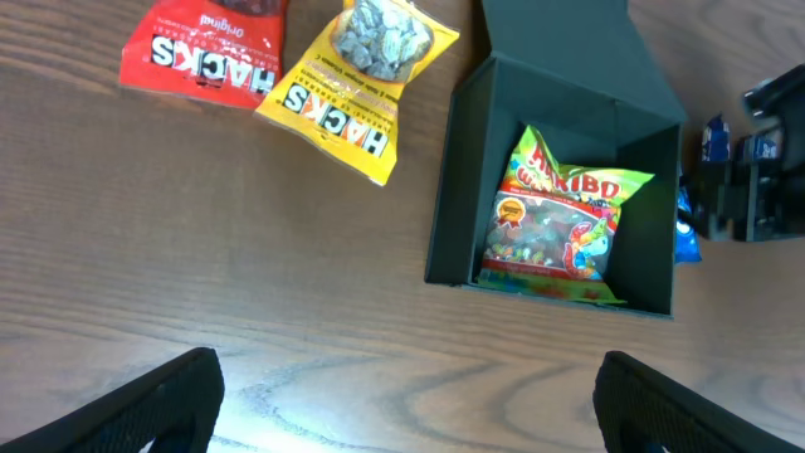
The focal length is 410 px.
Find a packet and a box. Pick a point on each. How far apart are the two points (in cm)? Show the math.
Packet: pixel (555, 220), depth ~ 37.6 cm
Box: pixel (569, 79), depth ~ 33.5 cm
Difference across the image ~ 11.6 cm
Depth difference = 37.6 - 33.5 = 4.1 cm
Total distance = sqrt(difference across the image**2 + depth difference**2) = sqrt(11.6**2 + 4.1**2) = 12.3 cm
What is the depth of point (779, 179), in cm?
30.9
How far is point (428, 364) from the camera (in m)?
0.357
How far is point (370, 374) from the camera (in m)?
0.342
